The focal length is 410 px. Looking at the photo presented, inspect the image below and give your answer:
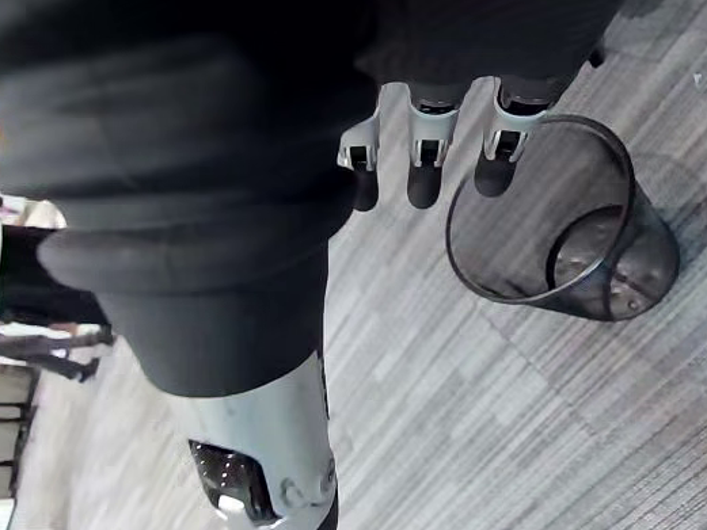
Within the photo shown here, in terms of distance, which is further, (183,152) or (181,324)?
(181,324)

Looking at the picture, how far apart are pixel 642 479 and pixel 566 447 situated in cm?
9.6

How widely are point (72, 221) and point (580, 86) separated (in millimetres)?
805

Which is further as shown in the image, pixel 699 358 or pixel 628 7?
pixel 628 7

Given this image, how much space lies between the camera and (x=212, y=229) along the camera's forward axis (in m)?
0.058

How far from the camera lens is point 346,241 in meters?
1.080

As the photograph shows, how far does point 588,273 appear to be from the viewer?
0.480 meters

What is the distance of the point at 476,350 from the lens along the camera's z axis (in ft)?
2.344

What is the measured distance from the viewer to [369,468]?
839mm

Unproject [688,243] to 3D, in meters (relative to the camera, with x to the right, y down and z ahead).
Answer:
(0.437, -0.028, 0.517)

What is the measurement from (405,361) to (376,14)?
81.7cm

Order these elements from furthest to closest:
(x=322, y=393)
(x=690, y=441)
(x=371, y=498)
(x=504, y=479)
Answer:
1. (x=371, y=498)
2. (x=504, y=479)
3. (x=690, y=441)
4. (x=322, y=393)

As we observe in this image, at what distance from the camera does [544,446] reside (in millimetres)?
591

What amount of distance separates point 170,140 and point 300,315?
0.182 ft

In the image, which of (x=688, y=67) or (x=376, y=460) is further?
(x=376, y=460)

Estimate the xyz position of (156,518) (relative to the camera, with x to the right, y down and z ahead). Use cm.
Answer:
(-82.0, 106.1, 166.2)

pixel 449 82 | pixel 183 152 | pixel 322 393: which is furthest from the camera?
pixel 322 393

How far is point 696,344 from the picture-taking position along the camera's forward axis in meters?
0.485

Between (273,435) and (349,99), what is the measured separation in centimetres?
8.9

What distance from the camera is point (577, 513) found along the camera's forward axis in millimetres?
537

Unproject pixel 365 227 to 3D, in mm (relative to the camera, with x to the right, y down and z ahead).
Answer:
(34, -95, 1032)

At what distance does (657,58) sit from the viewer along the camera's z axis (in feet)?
1.967

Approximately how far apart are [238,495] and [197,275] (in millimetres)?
84
